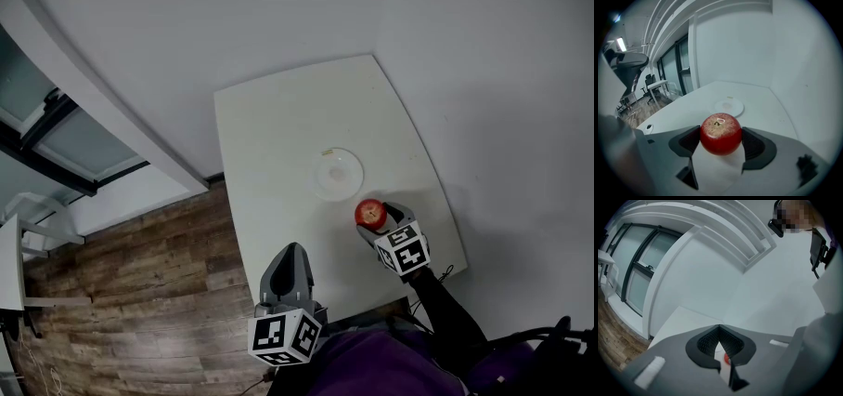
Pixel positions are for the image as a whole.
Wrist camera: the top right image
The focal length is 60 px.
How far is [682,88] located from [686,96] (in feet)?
5.151

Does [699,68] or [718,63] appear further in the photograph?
[699,68]

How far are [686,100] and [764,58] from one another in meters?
0.677

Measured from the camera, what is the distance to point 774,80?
366mm

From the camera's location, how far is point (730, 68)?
1.837 ft

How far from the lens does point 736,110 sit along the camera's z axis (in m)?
0.218

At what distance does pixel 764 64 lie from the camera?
1.304 feet

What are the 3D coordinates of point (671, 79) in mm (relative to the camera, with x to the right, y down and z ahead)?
(-1958, -727, 1823)

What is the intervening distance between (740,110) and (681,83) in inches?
72.22

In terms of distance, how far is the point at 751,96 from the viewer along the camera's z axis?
0.327 m

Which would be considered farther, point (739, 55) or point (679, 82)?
point (679, 82)

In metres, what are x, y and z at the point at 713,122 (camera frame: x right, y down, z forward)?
(-0.011, 0.034, 0.077)

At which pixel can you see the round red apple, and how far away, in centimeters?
[720, 133], 6.4 centimeters

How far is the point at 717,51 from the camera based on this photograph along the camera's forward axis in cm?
52.1

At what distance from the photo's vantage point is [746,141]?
6.3 cm

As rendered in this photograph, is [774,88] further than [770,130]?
Yes

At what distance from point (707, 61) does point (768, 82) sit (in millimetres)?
699

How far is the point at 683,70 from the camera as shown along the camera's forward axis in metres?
1.237
